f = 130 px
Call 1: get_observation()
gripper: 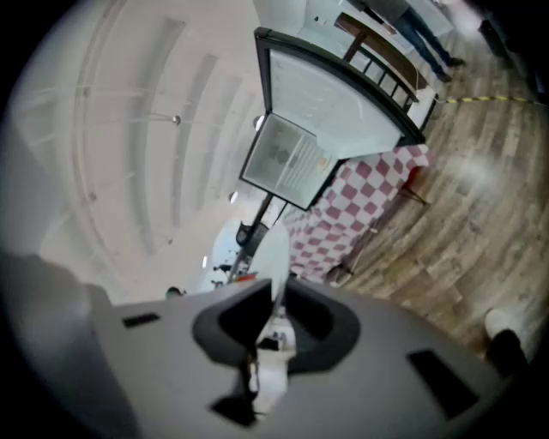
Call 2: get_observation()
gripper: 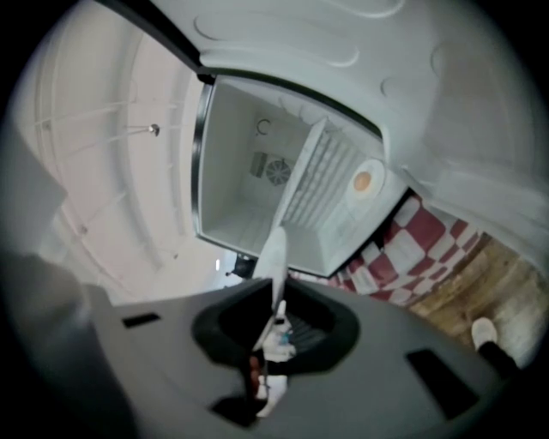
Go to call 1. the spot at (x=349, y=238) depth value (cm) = 74.3
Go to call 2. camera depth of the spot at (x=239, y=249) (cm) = 35.0
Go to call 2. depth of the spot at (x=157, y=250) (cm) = 243.1
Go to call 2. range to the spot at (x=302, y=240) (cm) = 46.4
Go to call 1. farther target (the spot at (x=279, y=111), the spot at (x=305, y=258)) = spot at (x=305, y=258)
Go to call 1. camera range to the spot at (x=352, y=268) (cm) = 109.6
